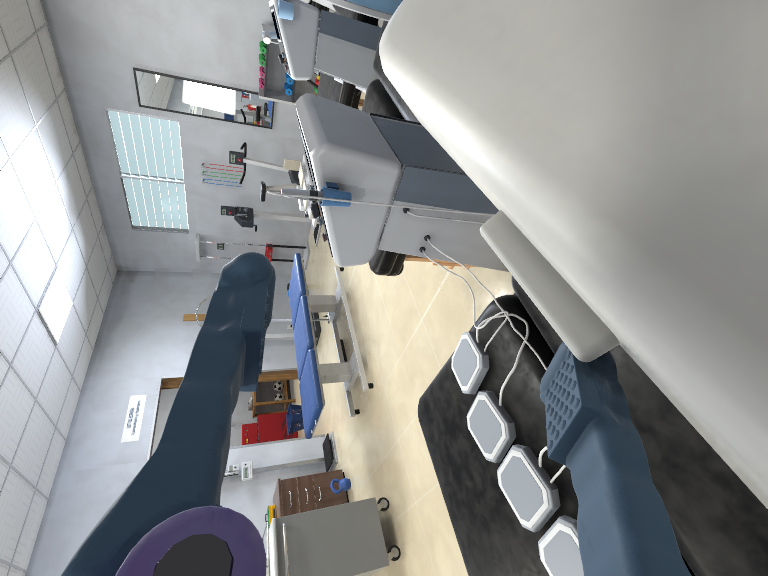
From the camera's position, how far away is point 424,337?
2487mm

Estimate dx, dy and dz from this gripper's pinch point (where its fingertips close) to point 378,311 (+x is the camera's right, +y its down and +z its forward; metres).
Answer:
(-0.060, 0.195, 3.148)

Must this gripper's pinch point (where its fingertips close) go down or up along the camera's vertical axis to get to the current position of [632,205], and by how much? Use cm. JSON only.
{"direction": "up", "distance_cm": 3.1}

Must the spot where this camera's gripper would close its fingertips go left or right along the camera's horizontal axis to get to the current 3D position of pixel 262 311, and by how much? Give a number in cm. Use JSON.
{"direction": "left", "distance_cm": 4.4}

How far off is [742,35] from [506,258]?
8.1 centimetres

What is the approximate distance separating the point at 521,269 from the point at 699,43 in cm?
7.3

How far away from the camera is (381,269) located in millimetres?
1536

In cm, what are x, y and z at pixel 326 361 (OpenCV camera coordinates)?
(-78.7, 100.6, 507.1)

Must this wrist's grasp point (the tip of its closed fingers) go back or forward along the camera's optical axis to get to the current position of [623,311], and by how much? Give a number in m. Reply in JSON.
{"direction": "back", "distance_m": 0.057}

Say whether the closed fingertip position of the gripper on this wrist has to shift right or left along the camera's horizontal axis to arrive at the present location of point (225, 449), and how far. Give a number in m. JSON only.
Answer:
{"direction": "left", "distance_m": 0.042}

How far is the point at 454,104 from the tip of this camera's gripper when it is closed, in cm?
8.2

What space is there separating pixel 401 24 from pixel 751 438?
0.218 metres

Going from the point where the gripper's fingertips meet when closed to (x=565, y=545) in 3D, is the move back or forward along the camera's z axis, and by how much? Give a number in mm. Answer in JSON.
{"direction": "forward", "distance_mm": 476}

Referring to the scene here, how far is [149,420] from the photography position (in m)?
4.582

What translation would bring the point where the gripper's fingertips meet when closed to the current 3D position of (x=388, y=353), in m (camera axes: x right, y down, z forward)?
(0.026, 0.527, 2.923)

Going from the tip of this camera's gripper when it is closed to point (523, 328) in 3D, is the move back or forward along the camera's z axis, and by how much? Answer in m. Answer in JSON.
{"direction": "forward", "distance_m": 0.626}

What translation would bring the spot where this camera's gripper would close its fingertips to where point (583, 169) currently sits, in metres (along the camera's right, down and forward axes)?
(0.037, -0.042, -0.046)

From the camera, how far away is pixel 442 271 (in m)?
2.285

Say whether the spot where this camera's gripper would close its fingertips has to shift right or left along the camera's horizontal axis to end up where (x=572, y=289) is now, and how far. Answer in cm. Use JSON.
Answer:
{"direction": "right", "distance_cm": 5.0}

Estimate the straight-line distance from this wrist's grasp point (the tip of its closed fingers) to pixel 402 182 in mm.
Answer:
676
